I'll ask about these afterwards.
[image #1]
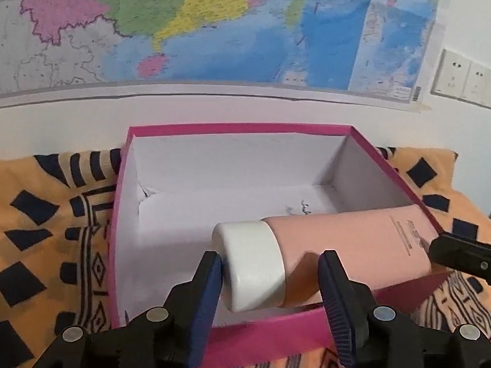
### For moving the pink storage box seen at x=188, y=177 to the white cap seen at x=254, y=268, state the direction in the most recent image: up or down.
down

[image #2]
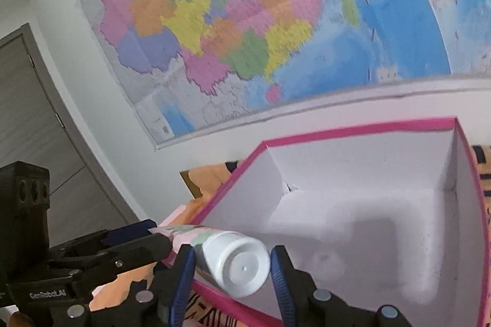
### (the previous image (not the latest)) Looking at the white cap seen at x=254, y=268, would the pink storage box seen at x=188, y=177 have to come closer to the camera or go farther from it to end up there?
closer

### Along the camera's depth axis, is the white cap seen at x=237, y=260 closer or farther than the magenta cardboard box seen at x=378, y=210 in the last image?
closer

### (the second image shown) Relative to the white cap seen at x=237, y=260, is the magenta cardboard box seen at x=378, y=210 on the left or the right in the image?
right

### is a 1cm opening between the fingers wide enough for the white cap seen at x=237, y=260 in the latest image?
no

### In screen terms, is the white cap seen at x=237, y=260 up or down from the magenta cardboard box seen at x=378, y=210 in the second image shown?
down

